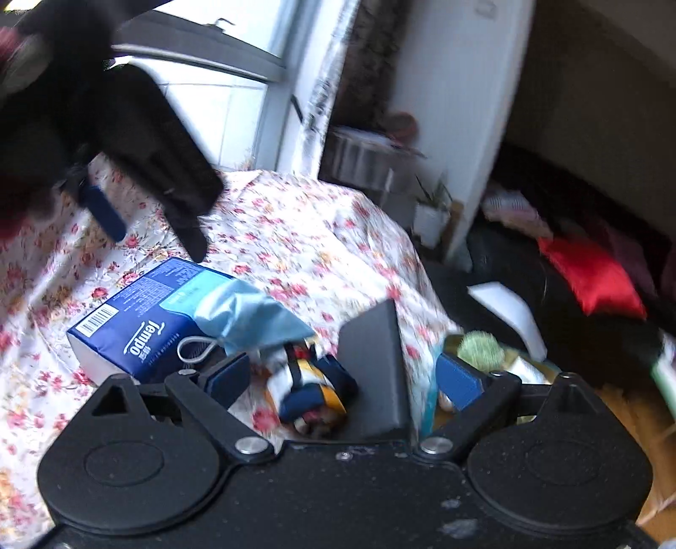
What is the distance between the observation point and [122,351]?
17.7 centimetres

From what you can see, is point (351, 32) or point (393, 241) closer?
point (393, 241)

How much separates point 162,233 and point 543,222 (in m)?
1.407

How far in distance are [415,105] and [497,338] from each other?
3.081 ft

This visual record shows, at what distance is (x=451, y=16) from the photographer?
87.7 centimetres

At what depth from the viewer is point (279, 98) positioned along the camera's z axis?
1253 millimetres

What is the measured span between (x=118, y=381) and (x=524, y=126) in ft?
8.263

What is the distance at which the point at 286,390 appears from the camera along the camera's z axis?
0.219m

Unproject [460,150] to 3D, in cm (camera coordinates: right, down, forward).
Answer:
(44.4, -49.4, 110.4)

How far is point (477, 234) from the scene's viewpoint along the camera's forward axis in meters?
1.139

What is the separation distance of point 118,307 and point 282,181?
21.95 inches

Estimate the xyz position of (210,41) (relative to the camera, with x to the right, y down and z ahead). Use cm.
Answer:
(-41.2, -71.6, 68.9)

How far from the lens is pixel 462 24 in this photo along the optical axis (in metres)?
0.878

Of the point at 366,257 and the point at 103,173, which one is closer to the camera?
the point at 103,173

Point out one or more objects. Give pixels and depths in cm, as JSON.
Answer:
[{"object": "tissue pack", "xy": [139, 321], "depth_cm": 20.6}, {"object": "folded multi-coloured cloth", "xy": [308, 389], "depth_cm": 21.8}, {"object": "mask", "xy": [249, 317], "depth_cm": 23.5}]

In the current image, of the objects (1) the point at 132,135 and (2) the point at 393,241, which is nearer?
(1) the point at 132,135

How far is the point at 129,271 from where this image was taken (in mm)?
345

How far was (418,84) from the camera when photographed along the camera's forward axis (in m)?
1.052
